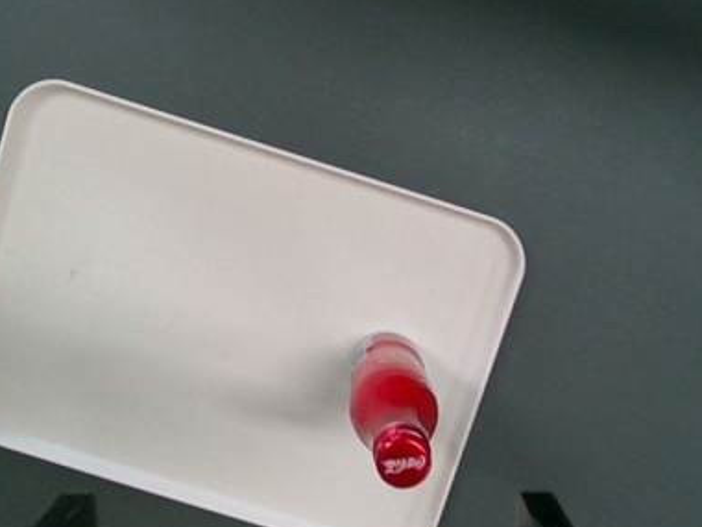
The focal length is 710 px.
measured depth of the point at 542,374 (cm) ... 52
depth diff the tray at 154,317 - the bottle at 390,407 (cm) ... 13
depth of the point at 169,30 (cm) ... 49
the point at 536,441 distance from lens (cm) ... 53
3D distance between the tray at 154,317 and the bottle at 390,407 (cm) ... 21
sensor-to-point at 178,407 distance (cm) ... 52
